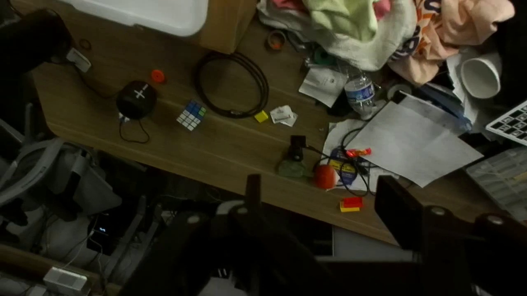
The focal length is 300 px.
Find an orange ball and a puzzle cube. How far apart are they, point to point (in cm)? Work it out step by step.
Orange ball: at (325, 176), depth ≈ 97.1 cm
Puzzle cube: at (191, 115), depth ≈ 88.7 cm
Offset across the image ≈ 45.1 cm
Depth offset = 97.1 - 88.7 = 8.4 cm
Total distance = √(offset across the image² + depth offset²) = √(45.1² + 8.4²) = 45.9 cm
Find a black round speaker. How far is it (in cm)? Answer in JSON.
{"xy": [136, 100], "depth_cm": 83.5}
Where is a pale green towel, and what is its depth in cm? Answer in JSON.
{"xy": [346, 18], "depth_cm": 59.0}
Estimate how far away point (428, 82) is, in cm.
72.7
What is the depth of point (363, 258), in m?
1.243
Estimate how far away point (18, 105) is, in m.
2.079
